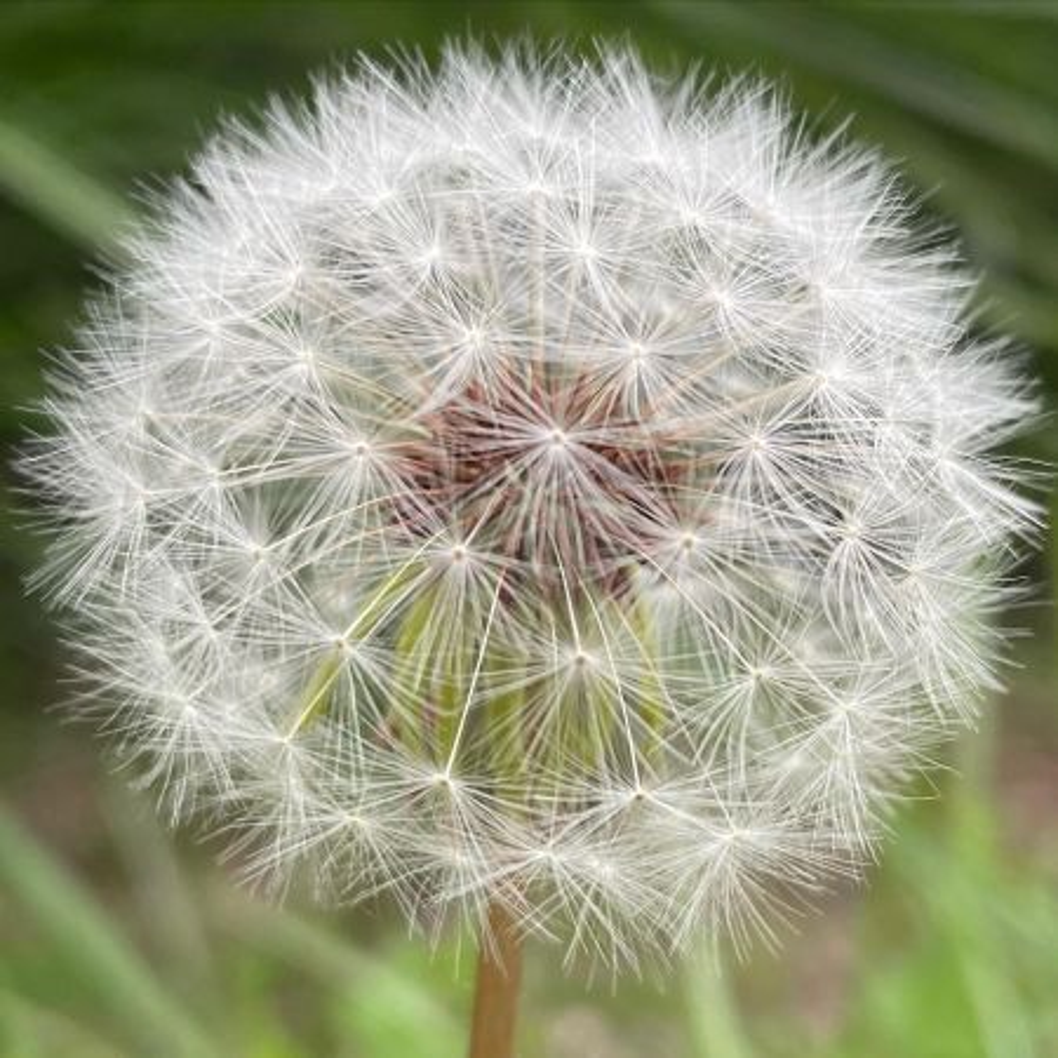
Operator: I'm curious how wide the fluffy white sphere is. Reply in plain English.
Robot: It's about 0.05 m across.
